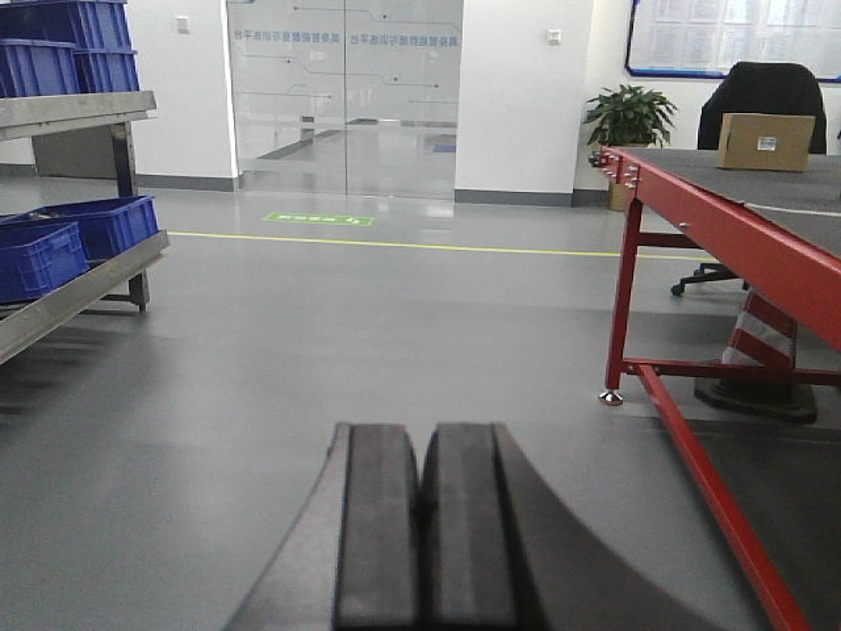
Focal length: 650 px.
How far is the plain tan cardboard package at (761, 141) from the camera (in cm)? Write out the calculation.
Physical size ≈ 24.4 cm
Opposite edges: (721, 140), (809, 143)
Size in the image = √((809 − 721)² + (143 − 140)²) = 88 px
Distance = focal length × physical size ÷ size in the image = 650 × 24.4 ÷ 88 = 180.2 cm
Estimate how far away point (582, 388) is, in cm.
216.6
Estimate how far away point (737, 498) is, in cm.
163.1
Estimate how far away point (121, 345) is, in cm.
237.6
